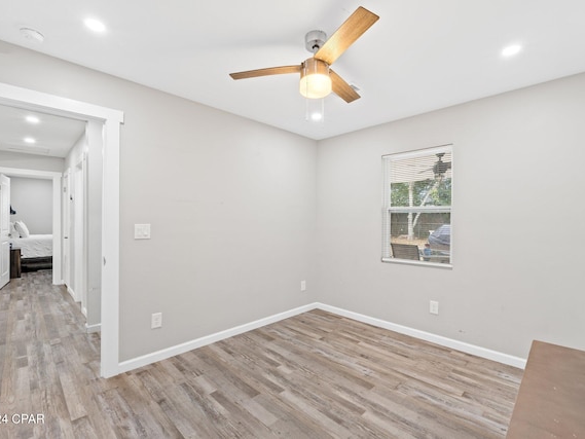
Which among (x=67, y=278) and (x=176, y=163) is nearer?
(x=176, y=163)

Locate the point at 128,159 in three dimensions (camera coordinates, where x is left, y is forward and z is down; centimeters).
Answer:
(142, 255, -52)

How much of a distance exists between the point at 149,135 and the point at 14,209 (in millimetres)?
8772

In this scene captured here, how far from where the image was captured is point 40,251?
22.6 feet

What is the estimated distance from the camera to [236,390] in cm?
226

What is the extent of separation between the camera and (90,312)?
3456mm

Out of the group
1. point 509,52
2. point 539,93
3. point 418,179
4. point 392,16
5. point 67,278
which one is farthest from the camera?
point 67,278

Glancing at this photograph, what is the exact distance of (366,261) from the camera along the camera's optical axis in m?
3.70

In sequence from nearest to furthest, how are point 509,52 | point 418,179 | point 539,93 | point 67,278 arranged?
point 509,52 → point 539,93 → point 418,179 → point 67,278

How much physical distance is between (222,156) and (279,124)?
35.5 inches

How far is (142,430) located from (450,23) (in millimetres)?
3178

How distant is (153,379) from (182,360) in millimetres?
347

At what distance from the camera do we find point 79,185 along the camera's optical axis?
14.4ft

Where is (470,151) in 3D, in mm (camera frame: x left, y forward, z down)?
(-1782, 2856, -679)

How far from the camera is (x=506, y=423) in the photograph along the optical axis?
1.87 meters

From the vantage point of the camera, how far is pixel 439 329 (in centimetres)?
305

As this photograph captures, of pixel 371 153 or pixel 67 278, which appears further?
pixel 67 278

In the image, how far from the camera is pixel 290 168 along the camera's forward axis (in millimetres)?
3951

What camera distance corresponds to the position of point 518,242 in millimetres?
2569

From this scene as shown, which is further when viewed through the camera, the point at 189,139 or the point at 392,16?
the point at 189,139

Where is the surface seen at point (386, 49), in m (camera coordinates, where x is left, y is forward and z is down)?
(-0.67, 2.05, -1.21)

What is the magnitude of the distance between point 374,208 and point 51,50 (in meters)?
3.33

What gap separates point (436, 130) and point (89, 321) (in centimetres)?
448
